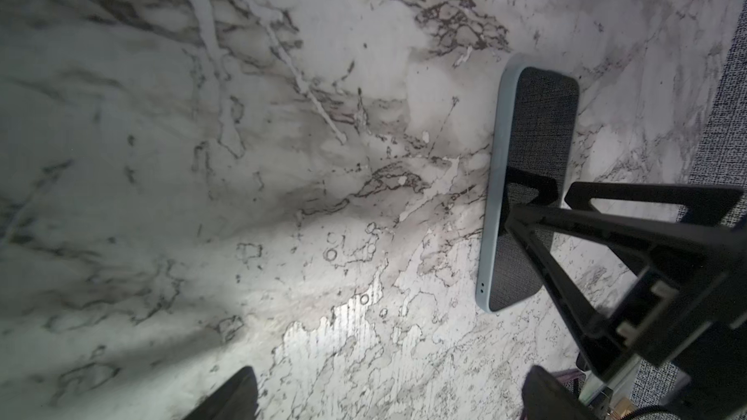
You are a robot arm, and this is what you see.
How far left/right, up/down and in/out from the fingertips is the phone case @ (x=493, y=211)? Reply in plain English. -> From the current fingertip position, the phone case @ (x=493, y=211) is reached by moving 6.8 centimetres right, 1.7 centimetres up and 9.7 centimetres forward.
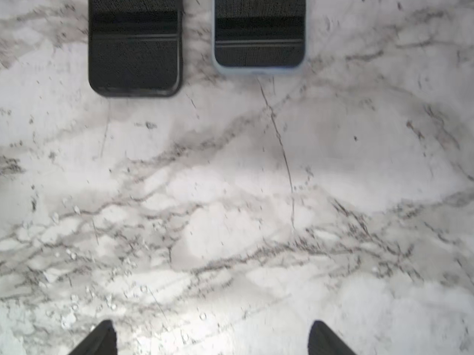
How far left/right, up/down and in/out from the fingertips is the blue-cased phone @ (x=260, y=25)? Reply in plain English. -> From the current fingertip position, the blue-cased phone @ (x=260, y=25) is reached by moving 3.9 centimetres right, 10.9 centimetres up and 16.3 centimetres forward.
